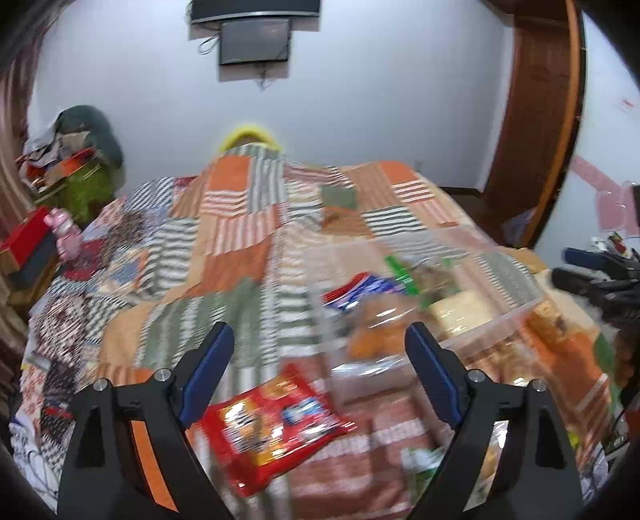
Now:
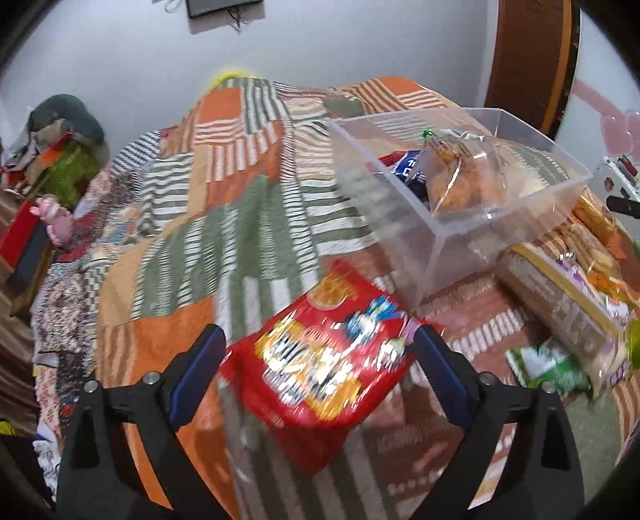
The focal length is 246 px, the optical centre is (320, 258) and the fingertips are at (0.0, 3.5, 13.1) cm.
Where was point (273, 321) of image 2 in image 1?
[236, 398]
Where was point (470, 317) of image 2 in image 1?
[381, 420]
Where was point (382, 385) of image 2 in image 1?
[300, 452]
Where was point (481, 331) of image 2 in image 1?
[387, 431]
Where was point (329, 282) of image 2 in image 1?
[278, 381]
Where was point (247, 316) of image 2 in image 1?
[220, 391]
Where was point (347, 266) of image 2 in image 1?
[295, 369]
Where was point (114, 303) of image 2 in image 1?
[118, 347]
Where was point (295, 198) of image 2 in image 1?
[271, 302]
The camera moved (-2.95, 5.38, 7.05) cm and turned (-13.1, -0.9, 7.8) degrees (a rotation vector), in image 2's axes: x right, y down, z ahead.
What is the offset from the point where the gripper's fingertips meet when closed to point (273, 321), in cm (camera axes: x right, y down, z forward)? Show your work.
Match in image 1: (236, 398)
Lens distortion: too large to triangulate
Depth ≈ 14.4 cm
Right of the camera = (x − centre x) × depth / focal length = (273 − 320) × 14.4 / 246 = -2.8 cm
Down from the camera = (y − centre y) × depth / focal length = (321 − 258) × 14.4 / 246 = 3.7 cm
Offset = (right, down, depth) − fingertips = (-2.8, 3.7, 14.4) − (0.0, 3.5, 13.1) = (-2.8, 0.2, 1.3) cm
Between the fingers? maybe
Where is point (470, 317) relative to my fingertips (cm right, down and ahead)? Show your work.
Match in image 1: (381, 420)
Lens distortion: too large to triangulate
Depth ≈ 14.5 cm
Right of the camera ≈ 10.4 cm
Down from the camera ≈ 4.1 cm
Offset = (right, down, depth) − fingertips = (10.4, 4.1, 14.5) − (0.0, 3.5, 13.1) = (10.4, 0.6, 1.4) cm
Between the fingers? no
